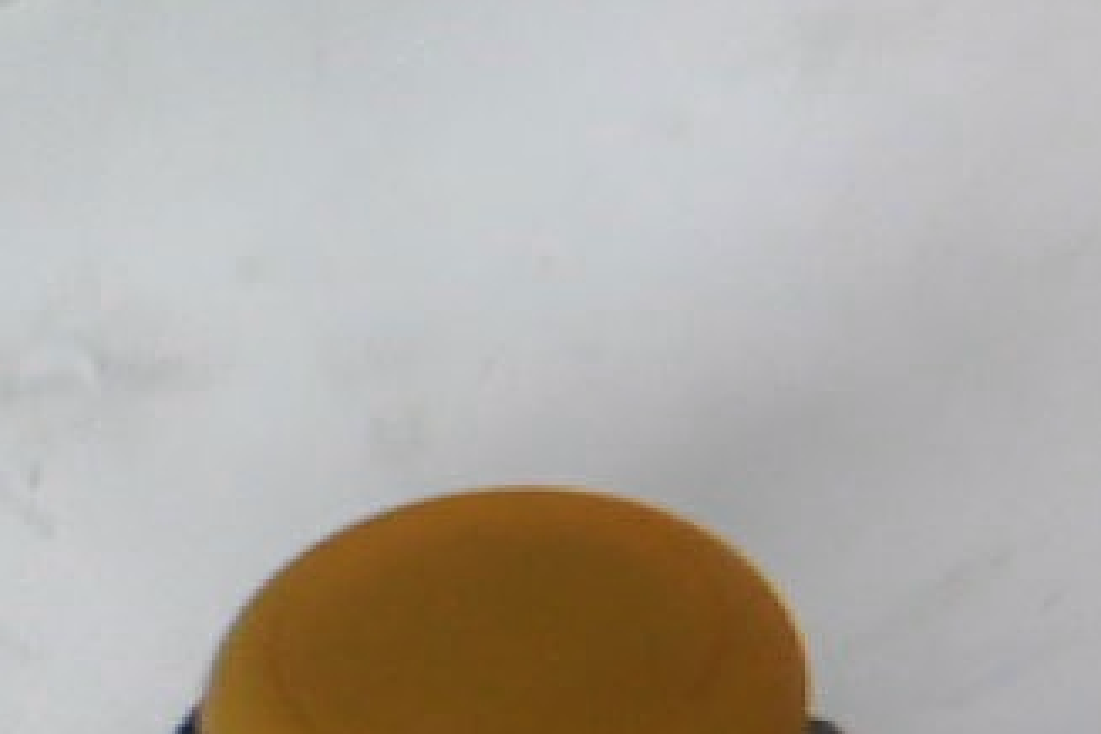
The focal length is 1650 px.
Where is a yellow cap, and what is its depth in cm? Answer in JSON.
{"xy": [499, 708], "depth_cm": 10.2}
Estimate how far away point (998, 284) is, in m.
0.252
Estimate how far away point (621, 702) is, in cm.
10.3
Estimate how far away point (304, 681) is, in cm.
10.5
